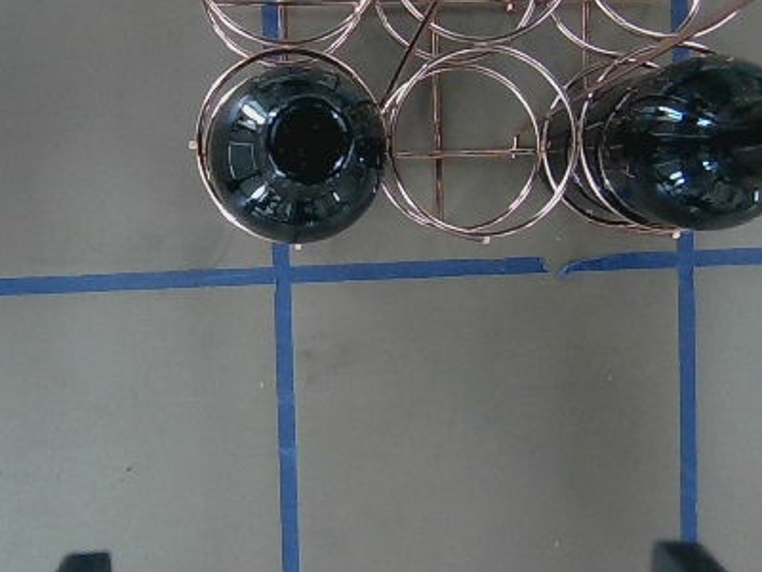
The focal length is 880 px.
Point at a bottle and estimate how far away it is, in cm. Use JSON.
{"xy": [694, 143], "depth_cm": 34.2}
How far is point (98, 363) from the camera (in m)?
0.51
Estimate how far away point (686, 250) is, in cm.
52.0
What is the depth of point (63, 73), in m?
0.50
